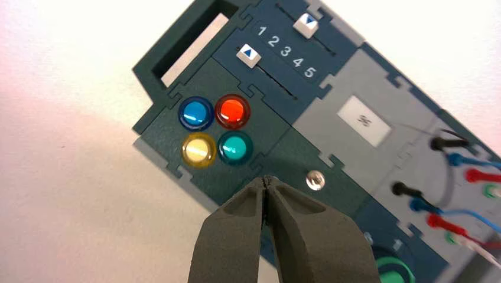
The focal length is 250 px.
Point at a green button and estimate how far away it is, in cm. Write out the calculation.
Position in the image: (234, 148)
Edges: (218, 148), (253, 148)
Apparent span = 253 - 218 = 35 px
Physical span ~ 3.2 cm
Depth = focal length * physical span / apparent span = 250 * 3.2 / 35 = 22.9 cm
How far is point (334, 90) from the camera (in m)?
0.24
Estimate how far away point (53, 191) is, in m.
0.31
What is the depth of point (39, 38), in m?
0.32
